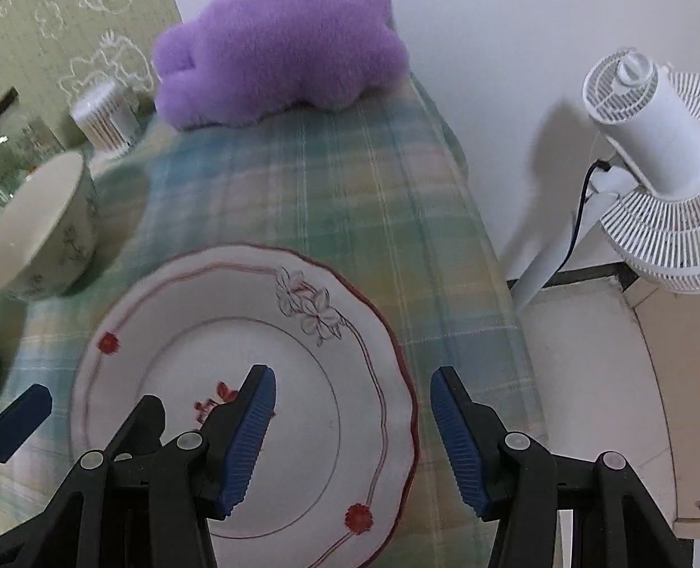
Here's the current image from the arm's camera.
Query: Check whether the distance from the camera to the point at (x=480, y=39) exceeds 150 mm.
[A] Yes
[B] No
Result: A
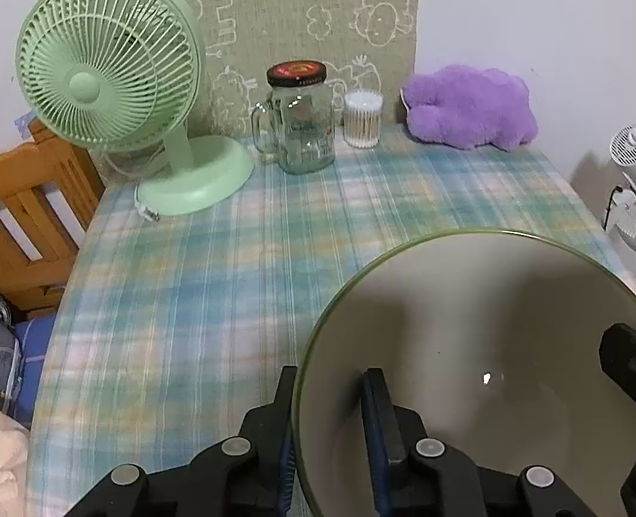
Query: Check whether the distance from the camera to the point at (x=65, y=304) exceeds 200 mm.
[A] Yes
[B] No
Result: A
